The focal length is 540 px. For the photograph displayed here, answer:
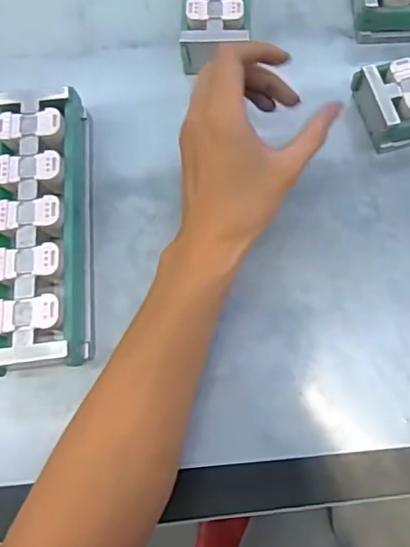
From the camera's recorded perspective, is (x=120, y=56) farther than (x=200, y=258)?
Yes

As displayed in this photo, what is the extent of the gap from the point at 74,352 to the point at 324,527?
0.295 metres

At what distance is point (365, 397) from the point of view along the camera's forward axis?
0.365m

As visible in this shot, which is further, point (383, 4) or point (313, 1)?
point (313, 1)

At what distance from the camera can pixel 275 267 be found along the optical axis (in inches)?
15.26

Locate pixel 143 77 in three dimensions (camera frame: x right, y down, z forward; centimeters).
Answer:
(-5.1, -16.3, 43.7)

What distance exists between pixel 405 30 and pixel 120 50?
24.1 cm

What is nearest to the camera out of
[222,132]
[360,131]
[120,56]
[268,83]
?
[222,132]

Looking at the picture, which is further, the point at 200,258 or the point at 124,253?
the point at 124,253

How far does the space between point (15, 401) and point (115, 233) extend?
0.129 metres

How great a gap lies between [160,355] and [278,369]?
0.288 ft

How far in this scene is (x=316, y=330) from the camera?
1.245 feet

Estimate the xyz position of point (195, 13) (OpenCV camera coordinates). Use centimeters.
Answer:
(-0.8, -19.9, 39.1)

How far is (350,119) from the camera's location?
0.408 m

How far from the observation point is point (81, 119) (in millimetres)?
418

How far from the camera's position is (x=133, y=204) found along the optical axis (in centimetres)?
41.3

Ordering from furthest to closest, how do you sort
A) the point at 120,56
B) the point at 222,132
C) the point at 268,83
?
the point at 120,56 → the point at 268,83 → the point at 222,132

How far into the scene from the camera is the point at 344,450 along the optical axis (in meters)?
0.363

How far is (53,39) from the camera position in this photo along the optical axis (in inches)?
17.76

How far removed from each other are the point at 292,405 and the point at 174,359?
91 mm

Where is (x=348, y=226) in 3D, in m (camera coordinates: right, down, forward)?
(0.108, -0.035, 0.392)

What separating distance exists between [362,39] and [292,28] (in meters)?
0.062

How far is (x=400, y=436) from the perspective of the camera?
0.354 meters
